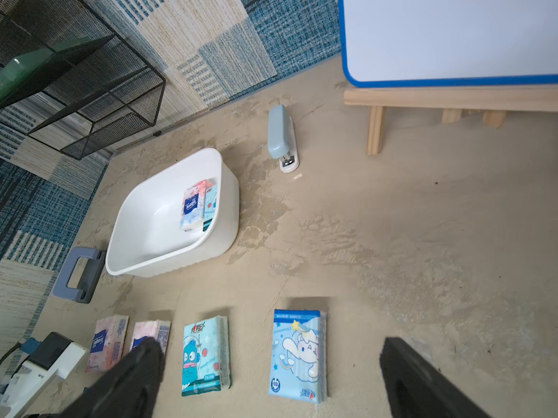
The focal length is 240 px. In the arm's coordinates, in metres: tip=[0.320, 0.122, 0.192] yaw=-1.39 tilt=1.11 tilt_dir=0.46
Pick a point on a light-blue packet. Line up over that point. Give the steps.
Light-blue packet: at (298, 360)
Where the gripper would land: (365, 371)
Error right in the image ≈ -0.055 m
Error up in the image ≈ 0.008 m
Image right, in the arm's axes = (cos(yaw), sin(yaw)) = (cos(-1.39), sin(-1.39)) = (0.180, -0.984)
Image up, in the arm's axes = (-sin(yaw), cos(yaw)) = (0.984, 0.180)
Move = error right × image right + error up × image up = -0.055 × (0.180, -0.984) + 0.008 × (0.984, 0.180) = (-0.002, 0.056) m
Target = tip + move = (0.320, 0.122) + (-0.002, 0.056) = (0.318, 0.178) m
Distance to move = √((-0.002)² + 0.056²) = 0.056 m
Lined up before moving (within 0.02 m)? 0.056 ≥ 0.02, so no
